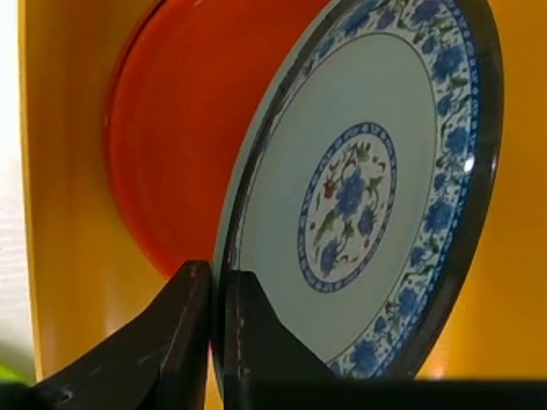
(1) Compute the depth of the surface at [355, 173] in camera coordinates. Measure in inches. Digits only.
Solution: 8
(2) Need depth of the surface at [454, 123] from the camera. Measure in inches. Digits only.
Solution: 9
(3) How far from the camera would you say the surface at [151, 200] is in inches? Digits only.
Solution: 10
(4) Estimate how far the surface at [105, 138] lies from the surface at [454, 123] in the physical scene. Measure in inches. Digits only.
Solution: 5
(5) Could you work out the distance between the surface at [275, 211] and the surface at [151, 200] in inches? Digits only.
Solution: 4
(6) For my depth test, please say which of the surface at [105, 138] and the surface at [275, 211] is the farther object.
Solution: surface at [105, 138]
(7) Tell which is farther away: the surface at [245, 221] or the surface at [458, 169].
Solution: surface at [458, 169]
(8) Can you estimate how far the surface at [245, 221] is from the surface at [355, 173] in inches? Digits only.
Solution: 2
